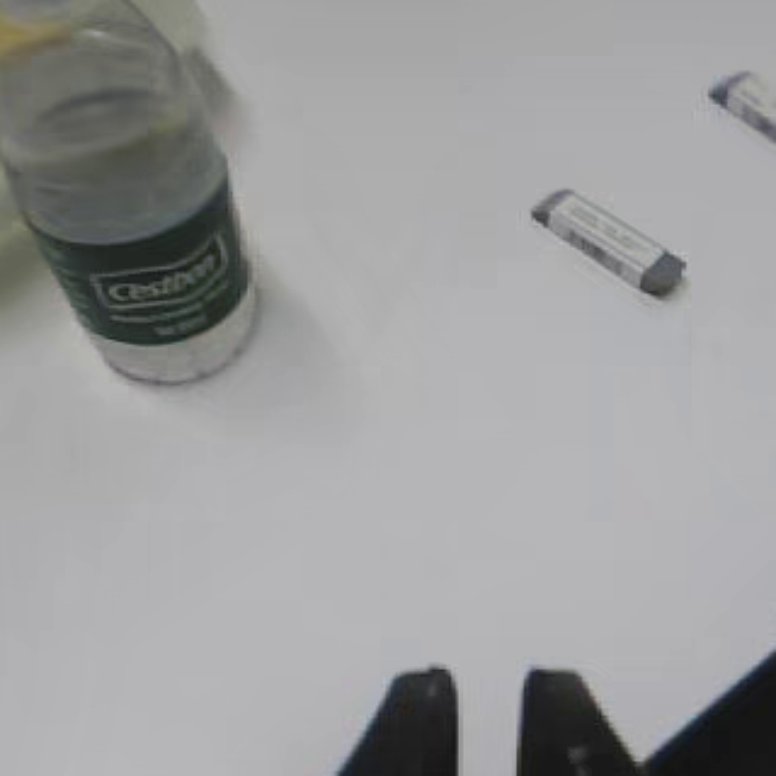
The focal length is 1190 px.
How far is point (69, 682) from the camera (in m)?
0.37
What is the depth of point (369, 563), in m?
0.39
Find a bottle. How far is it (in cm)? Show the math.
Pixel: (115, 166)
Opposite edges: (5, 166), (200, 92)
Apparent size = √((200 - 5)² + (166 - 92)²) = 209 px
Real size ≈ 5.8 cm
Depth = focal length × real size / apparent size = 1190 × 5.8 / 209 = 33.0 cm
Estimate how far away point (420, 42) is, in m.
0.51
